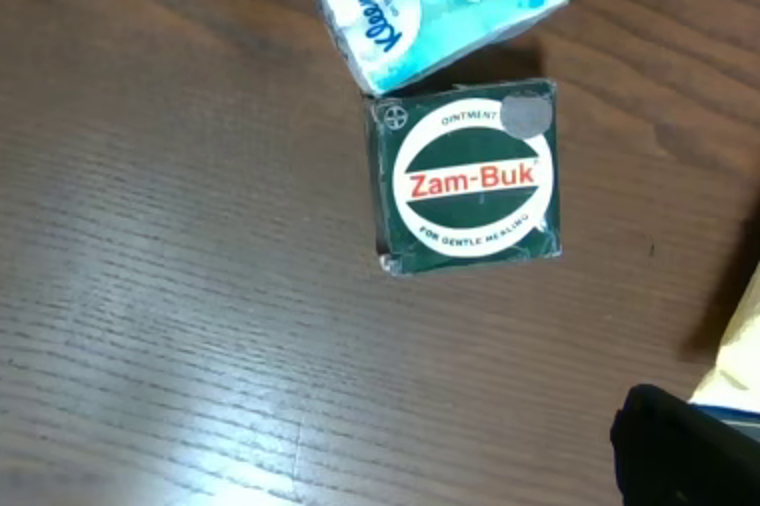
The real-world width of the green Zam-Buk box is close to 0.063m.
